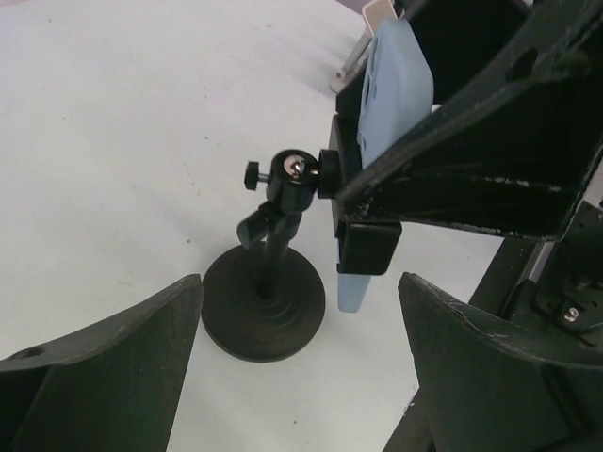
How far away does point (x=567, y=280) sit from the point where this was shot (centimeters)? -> ~39.9 cm
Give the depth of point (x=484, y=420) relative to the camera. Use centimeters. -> ~7.8 cm
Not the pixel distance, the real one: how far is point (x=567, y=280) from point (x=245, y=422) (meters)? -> ~0.365 m
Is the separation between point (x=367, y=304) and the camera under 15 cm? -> No
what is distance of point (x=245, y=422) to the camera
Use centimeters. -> ~28.4 cm
